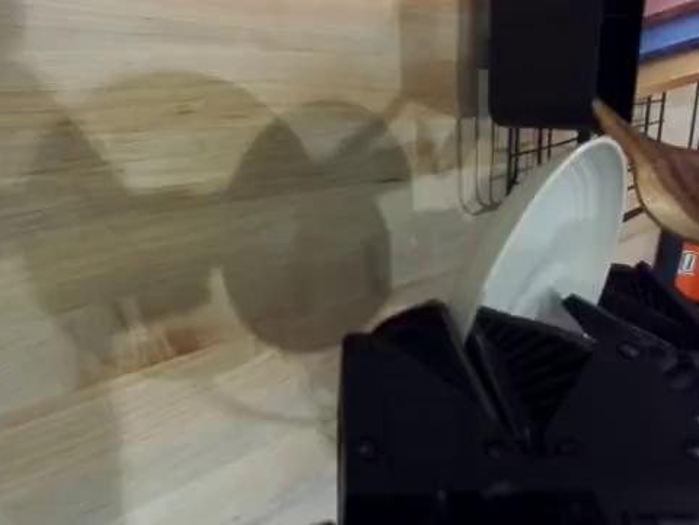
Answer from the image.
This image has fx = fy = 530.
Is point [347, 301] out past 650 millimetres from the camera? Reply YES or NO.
NO

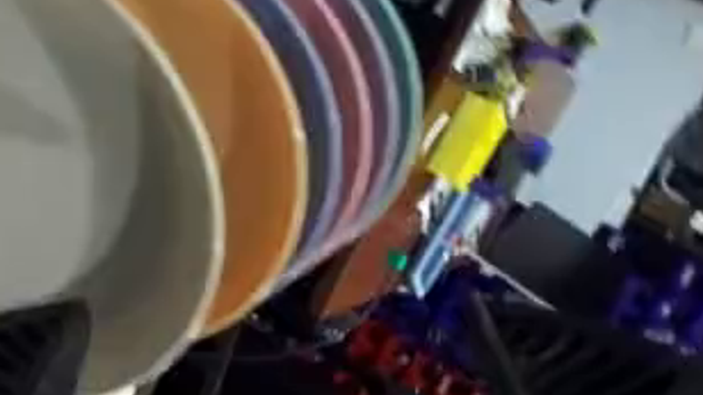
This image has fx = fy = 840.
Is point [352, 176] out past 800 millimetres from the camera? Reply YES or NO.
NO

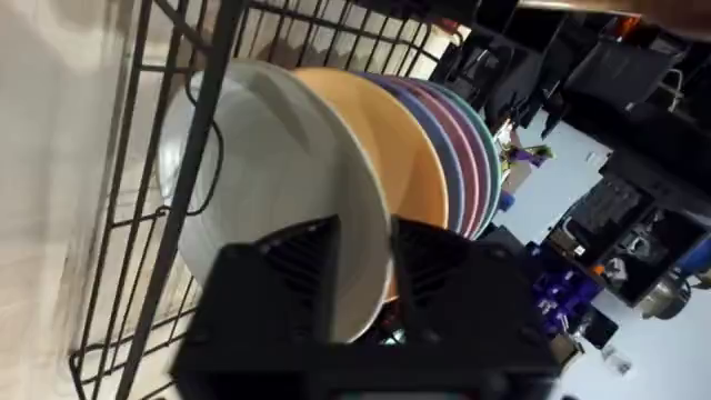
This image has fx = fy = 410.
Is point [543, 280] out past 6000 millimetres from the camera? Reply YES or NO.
NO

